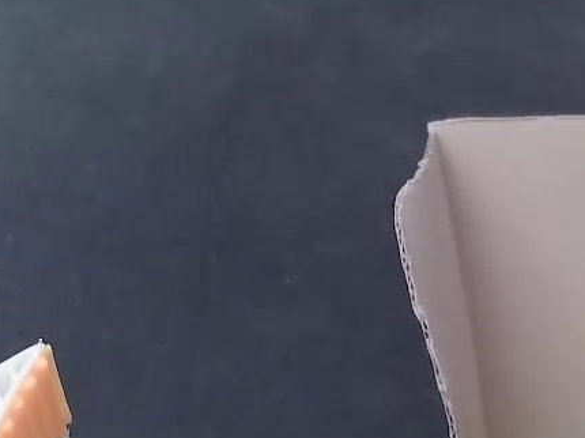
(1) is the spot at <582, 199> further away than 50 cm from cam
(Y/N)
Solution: N
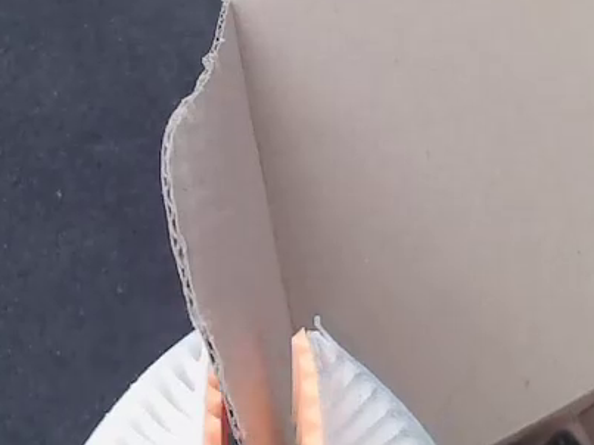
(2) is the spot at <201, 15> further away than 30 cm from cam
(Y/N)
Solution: Y
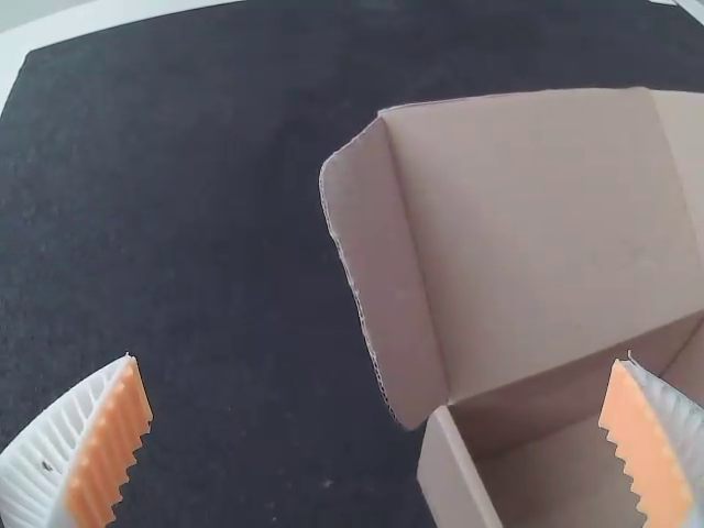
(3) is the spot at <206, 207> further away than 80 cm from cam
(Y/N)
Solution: N
